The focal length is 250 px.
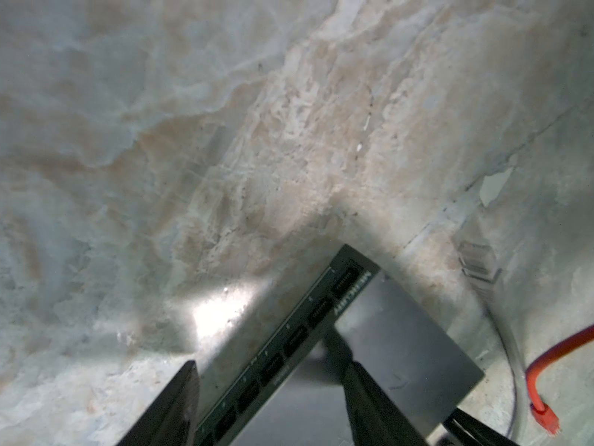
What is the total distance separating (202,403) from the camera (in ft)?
0.351

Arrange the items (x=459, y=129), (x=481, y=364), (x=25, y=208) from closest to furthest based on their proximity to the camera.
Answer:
(x=25, y=208), (x=459, y=129), (x=481, y=364)

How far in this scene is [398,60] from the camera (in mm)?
95

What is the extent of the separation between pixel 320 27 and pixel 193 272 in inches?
3.45

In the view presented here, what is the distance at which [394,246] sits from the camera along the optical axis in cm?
12.2

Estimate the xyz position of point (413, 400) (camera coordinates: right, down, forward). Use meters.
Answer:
(0.052, 0.075, 0.117)

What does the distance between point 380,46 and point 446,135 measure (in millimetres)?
46

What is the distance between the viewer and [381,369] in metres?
0.103

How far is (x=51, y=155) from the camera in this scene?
6.3cm

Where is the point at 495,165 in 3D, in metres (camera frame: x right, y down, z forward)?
(0.092, -0.025, 0.130)

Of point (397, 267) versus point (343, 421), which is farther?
point (397, 267)

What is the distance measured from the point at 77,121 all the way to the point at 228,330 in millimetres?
84

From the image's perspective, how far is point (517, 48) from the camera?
0.374ft

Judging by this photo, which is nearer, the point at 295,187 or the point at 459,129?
the point at 295,187

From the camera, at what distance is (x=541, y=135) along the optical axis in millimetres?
135

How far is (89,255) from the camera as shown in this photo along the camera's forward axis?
7.3cm

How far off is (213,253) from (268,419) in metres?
0.061

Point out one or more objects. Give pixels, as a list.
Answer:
- orange network cable (542,413)
